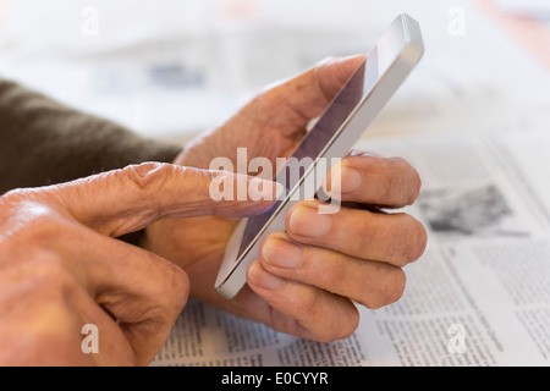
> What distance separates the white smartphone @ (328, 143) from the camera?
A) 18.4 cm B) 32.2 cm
B) 32.2 cm
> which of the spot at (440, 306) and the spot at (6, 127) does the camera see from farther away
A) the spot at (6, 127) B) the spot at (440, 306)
A) the spot at (6, 127)
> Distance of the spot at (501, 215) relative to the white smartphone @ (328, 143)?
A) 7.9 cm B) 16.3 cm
B) 16.3 cm
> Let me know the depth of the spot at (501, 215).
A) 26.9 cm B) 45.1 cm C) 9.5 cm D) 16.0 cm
B) 45.1 cm
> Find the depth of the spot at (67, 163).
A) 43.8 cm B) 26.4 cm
A) 43.8 cm
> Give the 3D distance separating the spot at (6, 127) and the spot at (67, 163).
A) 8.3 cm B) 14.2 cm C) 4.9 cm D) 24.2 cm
C) 4.9 cm
